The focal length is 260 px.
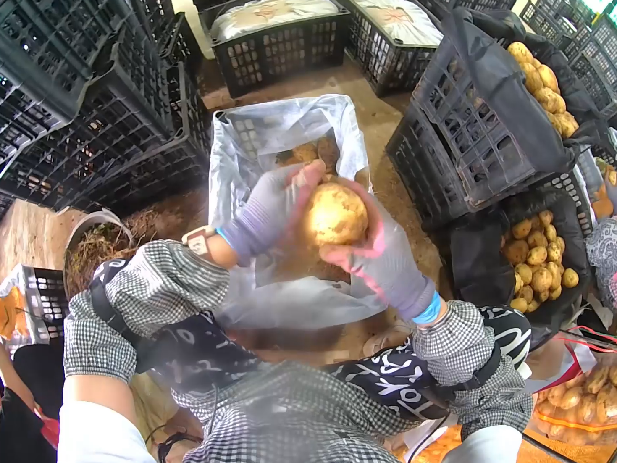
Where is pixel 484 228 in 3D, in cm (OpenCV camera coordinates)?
(42.3, -0.7, 51.7)

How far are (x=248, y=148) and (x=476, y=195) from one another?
643mm

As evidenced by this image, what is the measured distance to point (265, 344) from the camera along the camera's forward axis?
744mm

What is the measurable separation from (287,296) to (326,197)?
1.291 ft

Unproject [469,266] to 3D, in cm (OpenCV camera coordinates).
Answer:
(38.6, 8.3, 53.1)

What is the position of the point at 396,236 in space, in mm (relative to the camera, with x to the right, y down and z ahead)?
(96, 5, 270)

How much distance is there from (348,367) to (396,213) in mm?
526

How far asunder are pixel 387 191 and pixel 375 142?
0.188 meters

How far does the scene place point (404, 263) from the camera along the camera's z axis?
0.872ft

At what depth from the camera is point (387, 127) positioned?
90.6cm

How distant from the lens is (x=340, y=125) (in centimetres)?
59.8

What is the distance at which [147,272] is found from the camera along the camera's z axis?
0.230 meters

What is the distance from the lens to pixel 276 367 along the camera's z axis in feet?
1.396

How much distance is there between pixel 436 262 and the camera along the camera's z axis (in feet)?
2.548

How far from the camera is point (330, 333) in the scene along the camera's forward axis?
75.4cm

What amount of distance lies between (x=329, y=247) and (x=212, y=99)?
975 mm

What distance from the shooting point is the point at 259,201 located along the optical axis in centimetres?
26.6

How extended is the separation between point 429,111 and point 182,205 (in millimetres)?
823
